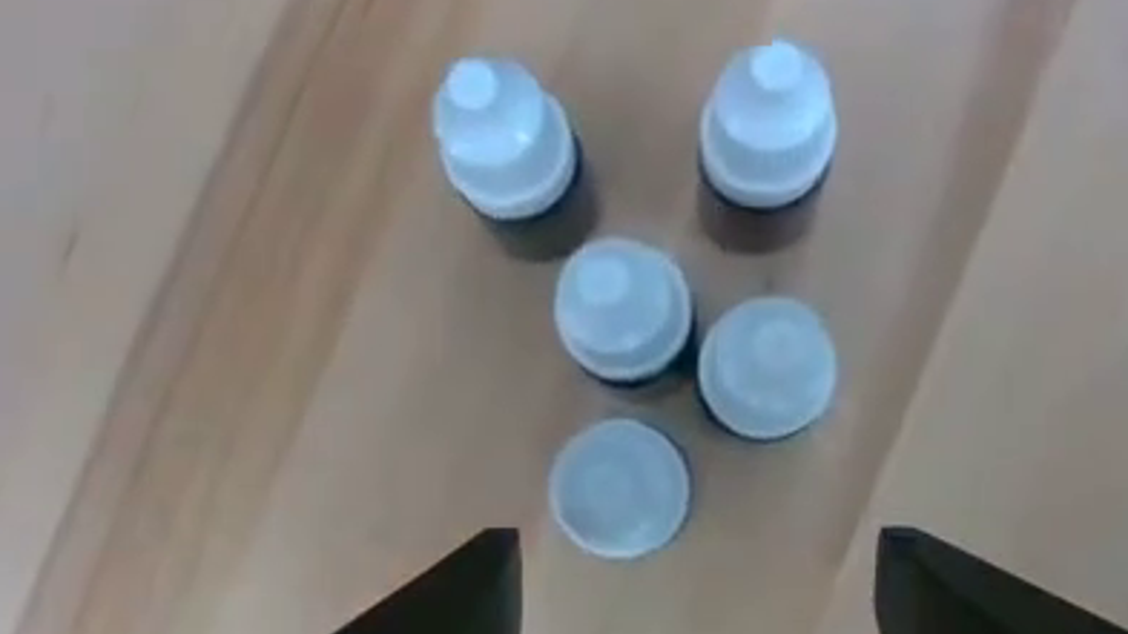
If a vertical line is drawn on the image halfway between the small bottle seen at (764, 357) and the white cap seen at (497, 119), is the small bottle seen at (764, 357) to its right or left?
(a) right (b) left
(a) right
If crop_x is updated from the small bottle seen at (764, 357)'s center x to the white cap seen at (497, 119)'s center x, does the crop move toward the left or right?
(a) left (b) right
(a) left
